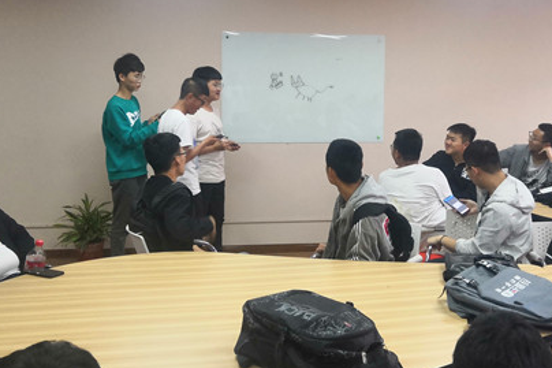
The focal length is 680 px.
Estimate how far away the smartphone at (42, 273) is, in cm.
283.7
